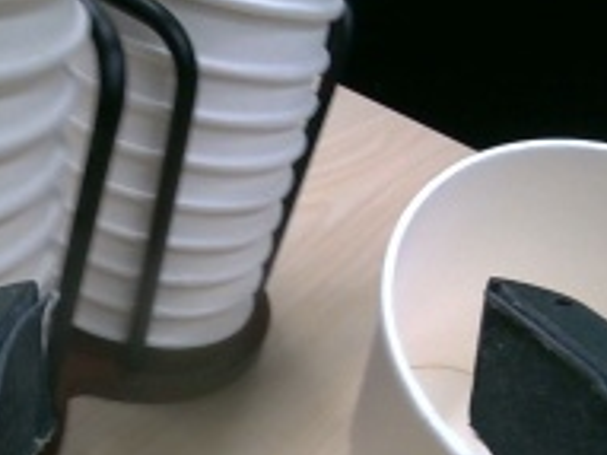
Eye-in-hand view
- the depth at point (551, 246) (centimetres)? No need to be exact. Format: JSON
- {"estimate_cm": 21}
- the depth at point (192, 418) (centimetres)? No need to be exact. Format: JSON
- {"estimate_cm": 23}
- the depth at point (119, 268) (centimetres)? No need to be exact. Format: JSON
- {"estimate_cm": 21}
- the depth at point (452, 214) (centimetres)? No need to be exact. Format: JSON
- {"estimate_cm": 20}
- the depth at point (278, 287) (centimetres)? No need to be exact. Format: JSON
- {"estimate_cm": 31}
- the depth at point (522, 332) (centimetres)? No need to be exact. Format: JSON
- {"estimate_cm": 10}
